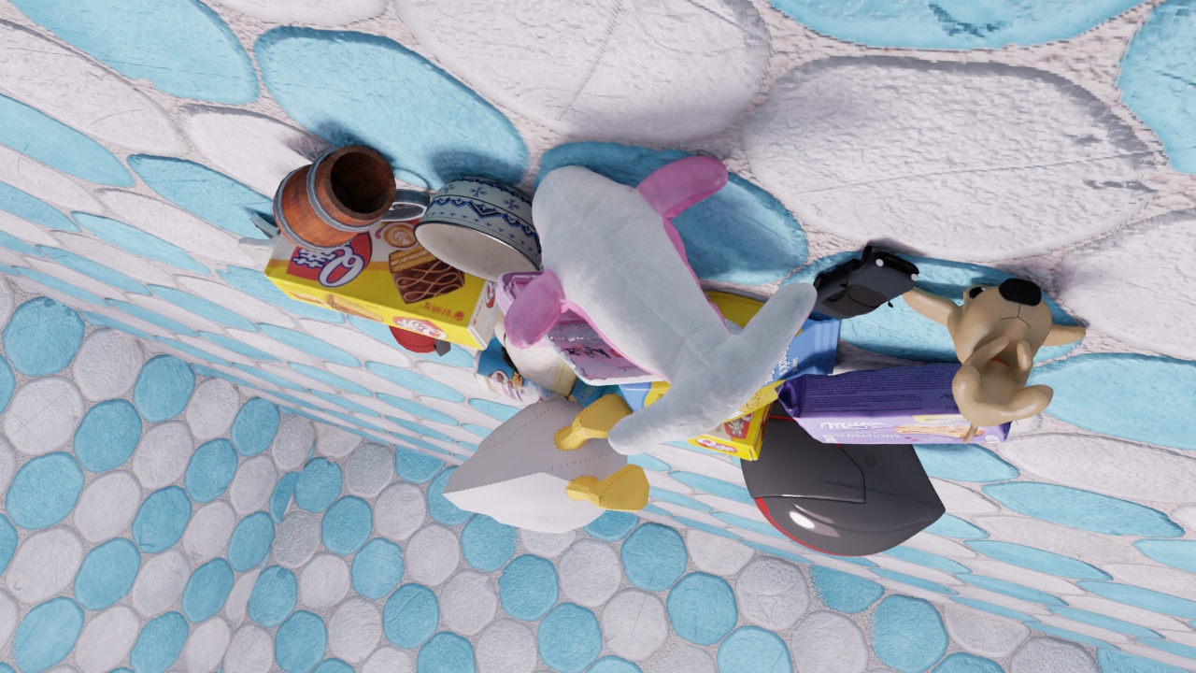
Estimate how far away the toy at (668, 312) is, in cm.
60.0
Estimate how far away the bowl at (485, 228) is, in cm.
74.5
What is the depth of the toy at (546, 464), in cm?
95.0
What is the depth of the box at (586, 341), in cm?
69.1
